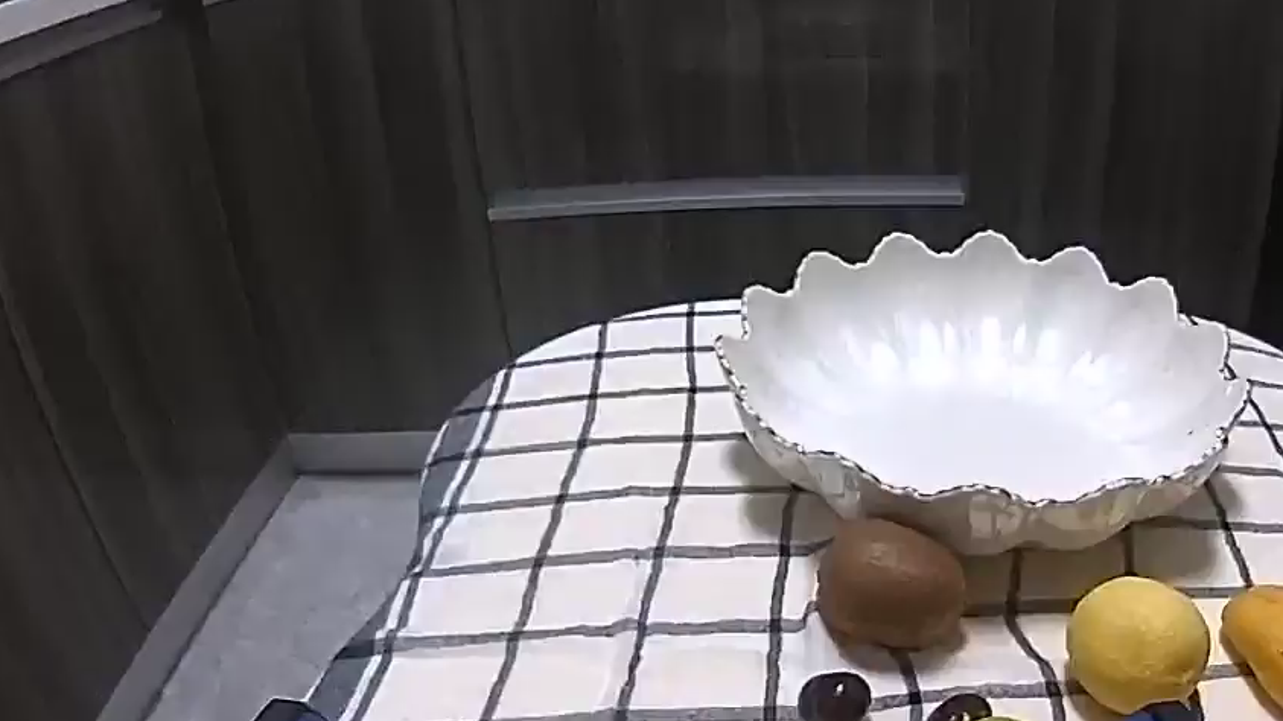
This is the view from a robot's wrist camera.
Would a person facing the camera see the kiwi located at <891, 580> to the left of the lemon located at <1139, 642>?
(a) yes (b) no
(b) no

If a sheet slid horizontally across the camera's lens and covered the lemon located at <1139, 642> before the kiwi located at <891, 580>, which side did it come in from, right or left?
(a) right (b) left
(a) right

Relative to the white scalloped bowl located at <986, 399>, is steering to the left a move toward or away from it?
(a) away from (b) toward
(a) away from

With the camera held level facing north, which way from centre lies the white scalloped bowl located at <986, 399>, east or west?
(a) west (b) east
(b) east

